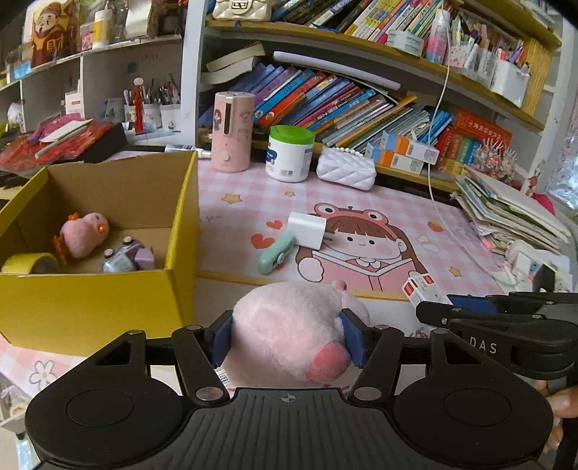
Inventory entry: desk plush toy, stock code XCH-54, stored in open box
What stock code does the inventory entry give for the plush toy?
XCH-54

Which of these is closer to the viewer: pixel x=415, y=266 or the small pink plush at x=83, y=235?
The small pink plush at x=83, y=235.

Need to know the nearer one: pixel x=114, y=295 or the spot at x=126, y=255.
Pixel x=114, y=295.

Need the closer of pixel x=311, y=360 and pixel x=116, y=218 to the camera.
Pixel x=311, y=360.

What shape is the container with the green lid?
Cylindrical

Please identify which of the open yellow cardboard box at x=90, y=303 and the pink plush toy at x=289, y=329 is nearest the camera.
The pink plush toy.

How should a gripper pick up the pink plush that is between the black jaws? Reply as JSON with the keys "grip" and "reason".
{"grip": "close gently around its body", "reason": "it looks soft and can be squashed"}

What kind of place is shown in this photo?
A cluttered desk with bookshelves

